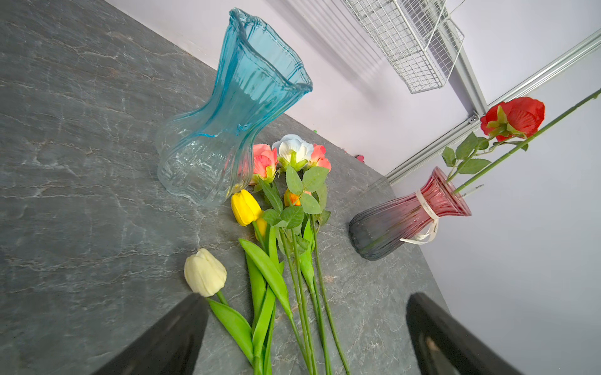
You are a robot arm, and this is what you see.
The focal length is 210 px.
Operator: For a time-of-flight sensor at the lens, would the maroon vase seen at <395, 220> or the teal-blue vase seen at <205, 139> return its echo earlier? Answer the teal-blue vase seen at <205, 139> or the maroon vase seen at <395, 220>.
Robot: The teal-blue vase.
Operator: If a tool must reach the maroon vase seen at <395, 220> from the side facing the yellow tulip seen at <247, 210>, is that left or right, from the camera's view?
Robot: Left.
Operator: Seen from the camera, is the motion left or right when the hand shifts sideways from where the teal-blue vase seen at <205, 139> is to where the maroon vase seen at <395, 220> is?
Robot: Right.
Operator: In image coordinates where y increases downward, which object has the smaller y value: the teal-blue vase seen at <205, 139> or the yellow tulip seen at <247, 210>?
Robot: The teal-blue vase.
